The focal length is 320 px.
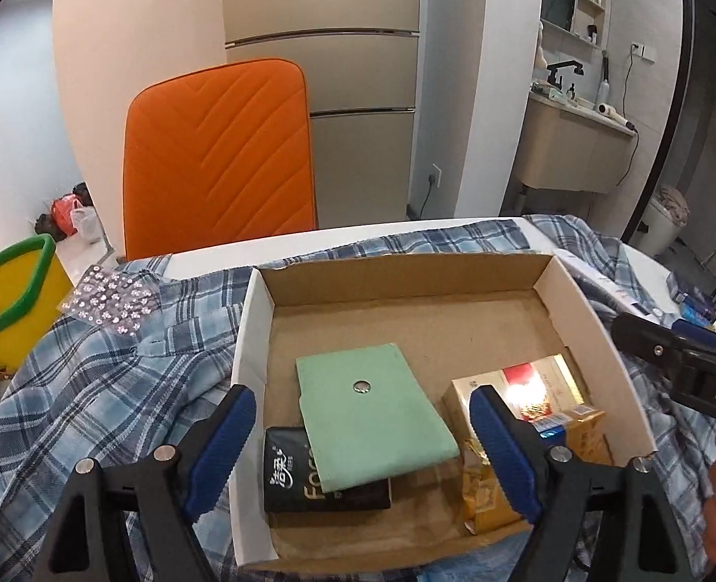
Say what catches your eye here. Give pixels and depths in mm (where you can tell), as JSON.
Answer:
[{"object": "sticker sheet", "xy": [112, 298], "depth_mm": 218}, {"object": "orange chair", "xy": [220, 158], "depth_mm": 415}, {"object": "black tissue pack", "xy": [312, 485], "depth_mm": 131}, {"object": "green snap pouch", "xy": [371, 414], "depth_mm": 158}, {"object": "cardboard box", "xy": [415, 278], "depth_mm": 234}, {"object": "yellow bin", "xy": [10, 301]}]

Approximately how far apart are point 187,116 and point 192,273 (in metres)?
0.292

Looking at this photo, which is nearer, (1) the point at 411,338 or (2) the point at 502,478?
(2) the point at 502,478

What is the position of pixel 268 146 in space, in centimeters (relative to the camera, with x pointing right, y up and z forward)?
(-12.6, 20.4, 39.8)

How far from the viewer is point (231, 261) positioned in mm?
290

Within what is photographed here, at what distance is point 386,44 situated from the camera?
2.182 feet

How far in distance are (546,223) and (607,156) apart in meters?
1.405

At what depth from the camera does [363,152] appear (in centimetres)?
89.7

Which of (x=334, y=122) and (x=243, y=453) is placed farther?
(x=334, y=122)

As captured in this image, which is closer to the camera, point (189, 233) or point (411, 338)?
point (411, 338)

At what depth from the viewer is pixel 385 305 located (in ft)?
0.788

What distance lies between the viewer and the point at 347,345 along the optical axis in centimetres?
21.5

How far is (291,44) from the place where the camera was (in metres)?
0.615

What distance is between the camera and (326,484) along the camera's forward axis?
12.1 centimetres

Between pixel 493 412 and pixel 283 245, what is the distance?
10.44 inches

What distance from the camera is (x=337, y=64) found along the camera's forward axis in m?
0.685

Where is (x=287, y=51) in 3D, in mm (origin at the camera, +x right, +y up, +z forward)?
(-186, 624, 628)

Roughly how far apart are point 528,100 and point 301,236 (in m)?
1.228
